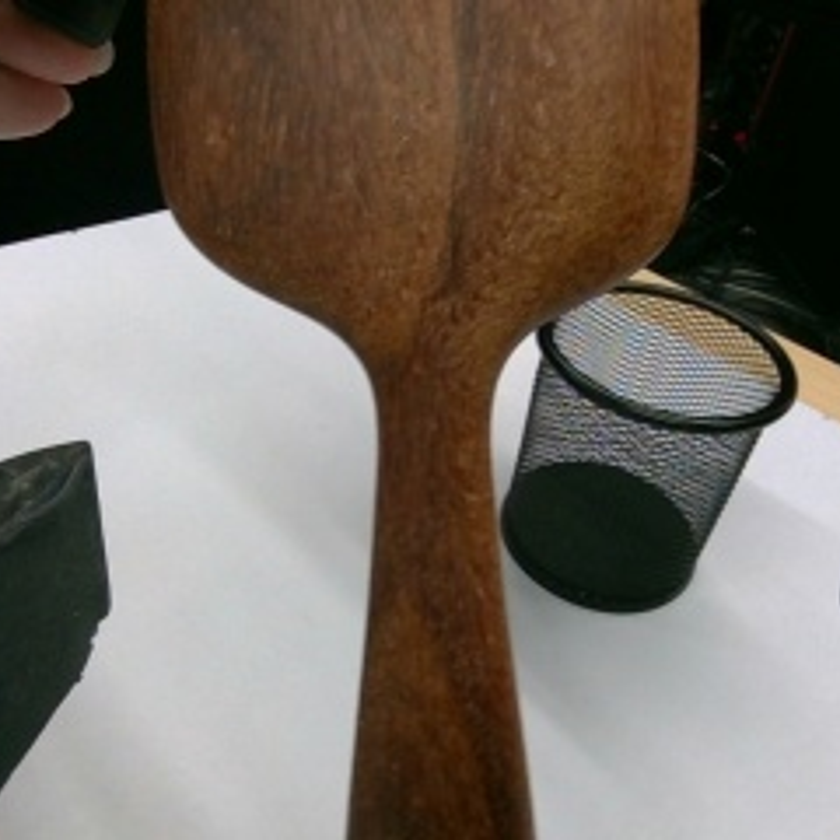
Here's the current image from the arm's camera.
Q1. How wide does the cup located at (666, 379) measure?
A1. approx. 76mm

